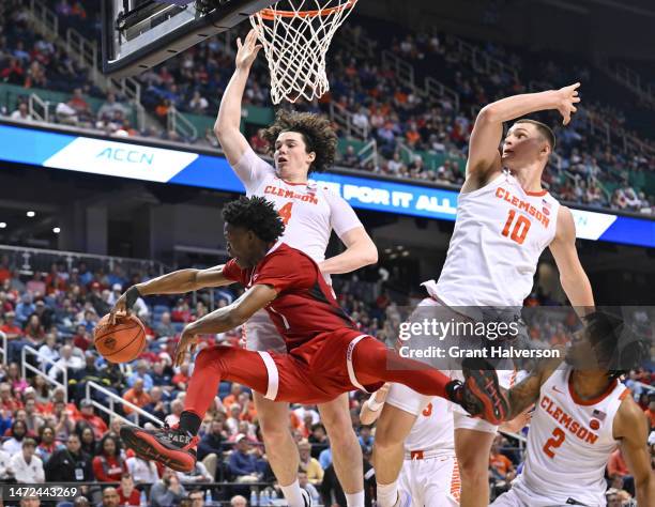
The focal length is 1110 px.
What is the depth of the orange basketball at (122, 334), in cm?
617.2
